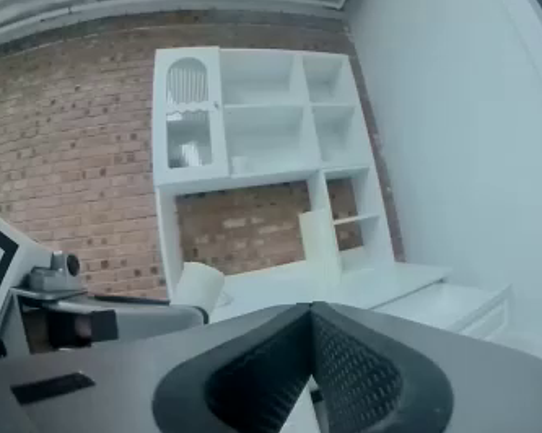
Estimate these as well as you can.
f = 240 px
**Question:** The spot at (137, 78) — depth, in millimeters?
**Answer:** 1232 mm.

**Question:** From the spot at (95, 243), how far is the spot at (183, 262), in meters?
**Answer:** 0.461 m.

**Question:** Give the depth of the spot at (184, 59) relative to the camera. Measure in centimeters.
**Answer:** 97.9 cm.

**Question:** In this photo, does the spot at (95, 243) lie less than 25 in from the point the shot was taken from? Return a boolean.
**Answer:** False

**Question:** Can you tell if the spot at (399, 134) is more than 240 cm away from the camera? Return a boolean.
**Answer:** False

